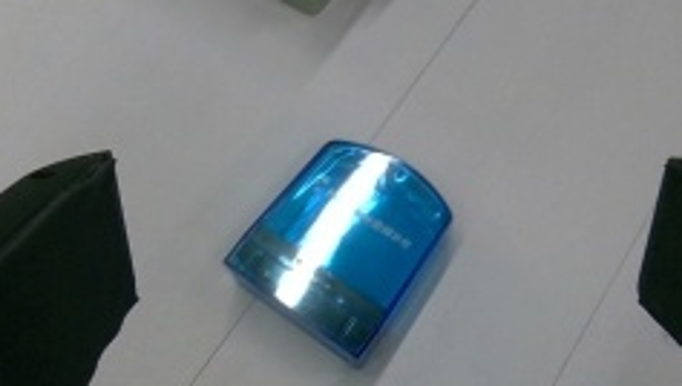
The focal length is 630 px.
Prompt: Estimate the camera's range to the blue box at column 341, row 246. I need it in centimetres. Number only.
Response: 18.7

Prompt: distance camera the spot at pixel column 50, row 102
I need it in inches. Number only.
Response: 9.4

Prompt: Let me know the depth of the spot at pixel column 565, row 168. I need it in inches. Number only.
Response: 8.5

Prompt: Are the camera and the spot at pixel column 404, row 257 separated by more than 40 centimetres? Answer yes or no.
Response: No

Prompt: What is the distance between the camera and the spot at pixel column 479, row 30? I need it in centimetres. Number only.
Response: 24.0

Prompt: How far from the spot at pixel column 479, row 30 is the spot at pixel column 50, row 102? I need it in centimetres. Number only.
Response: 16.4

